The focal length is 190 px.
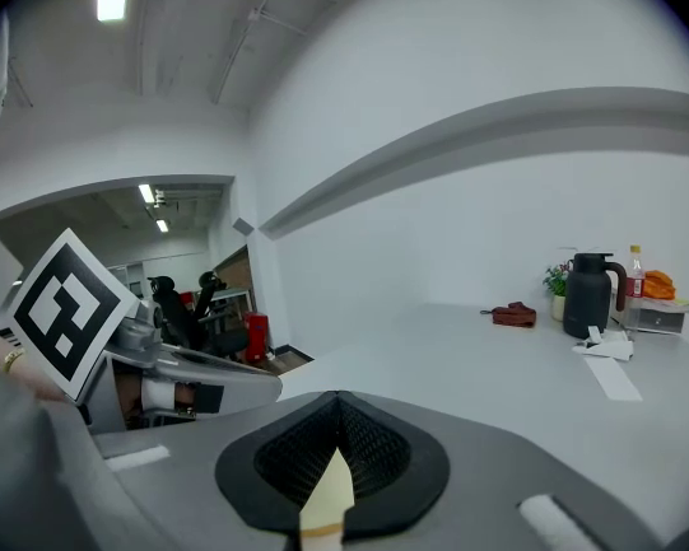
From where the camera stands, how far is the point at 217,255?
14.152ft

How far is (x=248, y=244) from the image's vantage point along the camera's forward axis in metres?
2.076

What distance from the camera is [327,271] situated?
137.5cm

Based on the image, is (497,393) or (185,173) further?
(185,173)

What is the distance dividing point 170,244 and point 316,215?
5801 millimetres

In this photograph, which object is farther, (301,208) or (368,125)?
(301,208)

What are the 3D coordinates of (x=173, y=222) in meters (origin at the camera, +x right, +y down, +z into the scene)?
(-4.888, -1.634, 4.384)

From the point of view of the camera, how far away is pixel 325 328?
4.967ft

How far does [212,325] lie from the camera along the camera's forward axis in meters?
1.388

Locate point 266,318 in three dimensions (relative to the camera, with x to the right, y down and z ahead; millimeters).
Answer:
(-850, 467, 1975)

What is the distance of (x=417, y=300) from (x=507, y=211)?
0.544 m

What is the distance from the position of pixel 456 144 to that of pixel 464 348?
2.552ft

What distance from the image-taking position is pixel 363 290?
1.154 meters

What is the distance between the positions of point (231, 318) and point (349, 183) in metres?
3.654

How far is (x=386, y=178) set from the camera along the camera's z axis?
92.6cm

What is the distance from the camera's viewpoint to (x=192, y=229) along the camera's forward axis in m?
4.893

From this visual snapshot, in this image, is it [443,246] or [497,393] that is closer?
[497,393]

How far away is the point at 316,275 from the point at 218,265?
4.199m

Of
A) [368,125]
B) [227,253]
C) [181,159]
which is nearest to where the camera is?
[368,125]

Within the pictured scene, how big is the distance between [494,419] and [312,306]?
1486 mm

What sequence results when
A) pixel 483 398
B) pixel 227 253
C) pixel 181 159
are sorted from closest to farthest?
1. pixel 483 398
2. pixel 181 159
3. pixel 227 253

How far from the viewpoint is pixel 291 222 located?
165.7 cm

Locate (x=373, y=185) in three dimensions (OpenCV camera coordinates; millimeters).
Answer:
(158, -487, 988)
